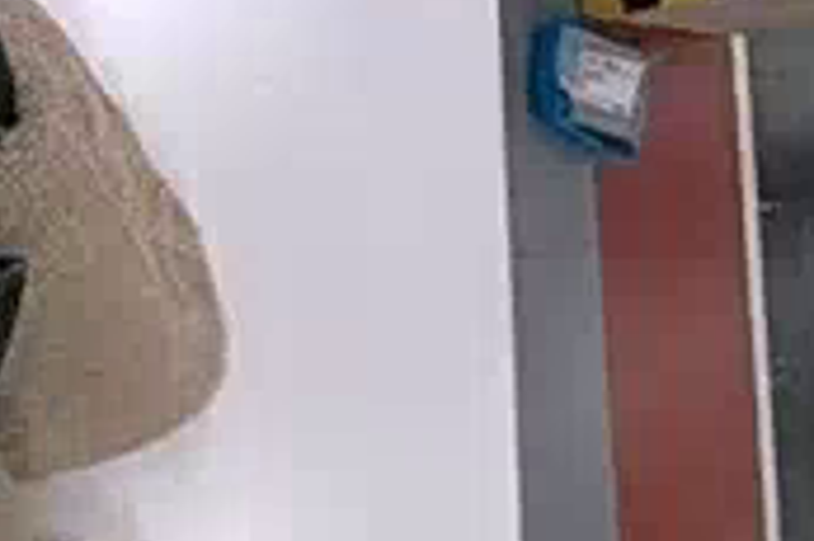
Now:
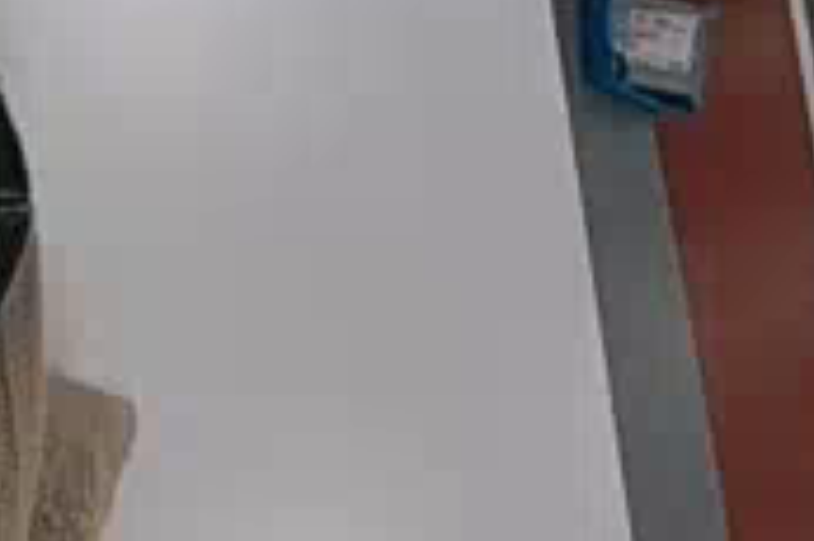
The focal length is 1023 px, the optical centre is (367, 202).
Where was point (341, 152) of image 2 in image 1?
[286, 143]
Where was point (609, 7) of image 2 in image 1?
[560, 44]
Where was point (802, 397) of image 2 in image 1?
[705, 443]
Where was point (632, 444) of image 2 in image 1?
[538, 471]
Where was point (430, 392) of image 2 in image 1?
[346, 378]
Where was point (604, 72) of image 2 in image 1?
[549, 108]
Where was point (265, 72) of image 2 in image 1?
[224, 60]
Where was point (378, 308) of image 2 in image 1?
[306, 293]
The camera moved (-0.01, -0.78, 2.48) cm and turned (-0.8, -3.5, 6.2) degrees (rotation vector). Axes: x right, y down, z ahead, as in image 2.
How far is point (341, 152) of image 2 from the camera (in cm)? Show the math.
In image 1: (286, 143)
Lens distortion: small
Without the rotation = (286, 143) rotated by (0.8, 3.5, -6.2) degrees = (342, 135)
Shift in y = 135 − 152 = -17 px
Pixels from centre = 135 − 202 = -67 px
Depth = (focal length × move down − pixels from centre × move ahead) ÷ shift = (1023 × (-0.78) − (-67) × 2.48) ÷ (-17) = (-797.94 − (-166.16)) ÷ (-17) = -631.78 ÷ (-17) = 37.2 cm
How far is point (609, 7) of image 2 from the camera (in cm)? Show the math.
In image 1: (560, 44)
Lens distortion: small
Without the rotation = (560, 44) rotated by (0.8, 3.5, -6.2) degrees = (607, 4)
Shift in y = 4 − 7 = -3 px, too small to triangulate
Depth by eye ≈ 194.6 cm
